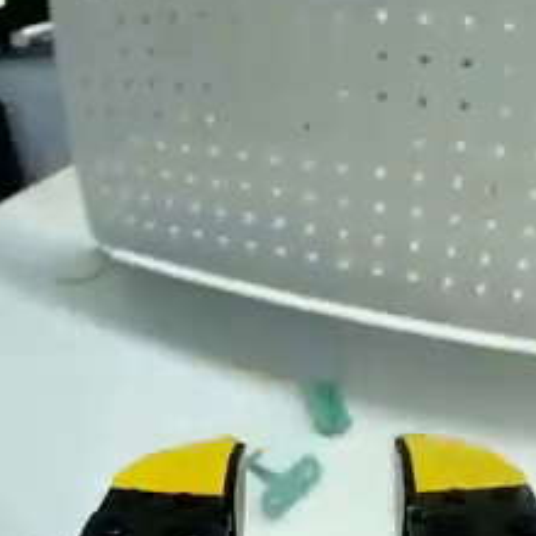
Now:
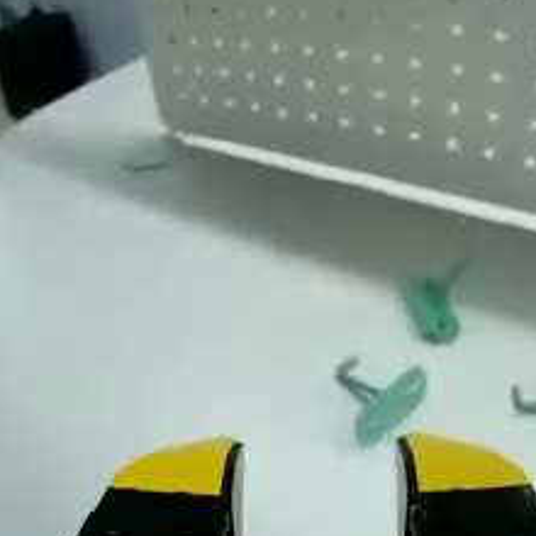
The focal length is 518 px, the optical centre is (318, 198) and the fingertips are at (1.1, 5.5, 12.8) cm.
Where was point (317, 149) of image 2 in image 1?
[229, 266]
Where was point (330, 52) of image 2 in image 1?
[238, 181]
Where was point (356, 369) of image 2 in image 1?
[261, 457]
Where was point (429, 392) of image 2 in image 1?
[325, 476]
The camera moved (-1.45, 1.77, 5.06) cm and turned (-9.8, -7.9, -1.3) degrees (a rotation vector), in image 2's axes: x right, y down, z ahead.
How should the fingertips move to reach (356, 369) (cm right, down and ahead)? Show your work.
Same point in image 1: (261, 457)
Lens distortion: too large to triangulate
Depth by eye ≈ 24.7 cm
Right of the camera ≈ 1.9 cm
Down from the camera ≈ 8.5 cm
Offset = (right, down, depth) - fingertips = (1.9, 8.5, 24.7) - (1.1, 5.5, 12.8) = (0.8, 3.0, 11.9) cm
Between the fingers? no
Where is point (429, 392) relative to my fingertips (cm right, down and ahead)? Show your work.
Same point in image 1: (325, 476)
Lens distortion: too large to triangulate
Depth by eye ≈ 23.1 cm
Right of the camera ≈ 5.3 cm
Down from the camera ≈ 9.3 cm
Offset = (right, down, depth) - fingertips = (5.3, 9.3, 23.1) - (1.1, 5.5, 12.8) = (4.2, 3.8, 10.3) cm
Between the fingers? no
